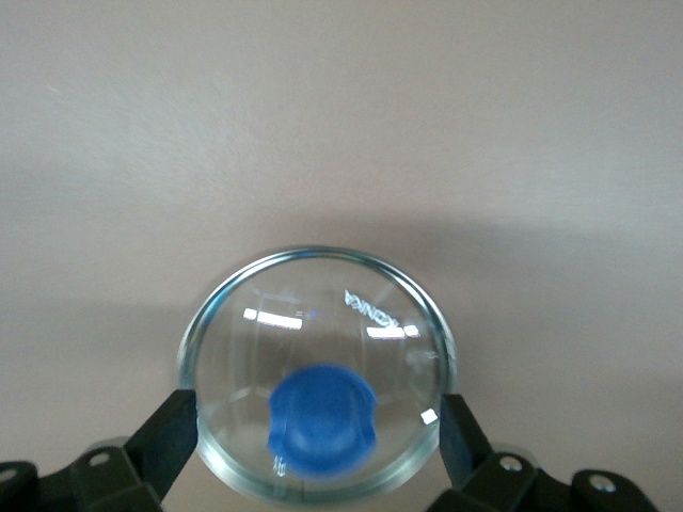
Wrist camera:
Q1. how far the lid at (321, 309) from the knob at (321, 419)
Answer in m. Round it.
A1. 0.07 m

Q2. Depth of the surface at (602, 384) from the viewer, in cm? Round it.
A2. 28 cm

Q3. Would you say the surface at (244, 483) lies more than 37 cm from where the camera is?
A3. no

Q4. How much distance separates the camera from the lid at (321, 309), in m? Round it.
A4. 0.26 m

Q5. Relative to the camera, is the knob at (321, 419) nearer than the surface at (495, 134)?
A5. yes

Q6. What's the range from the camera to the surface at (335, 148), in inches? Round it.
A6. 10 in

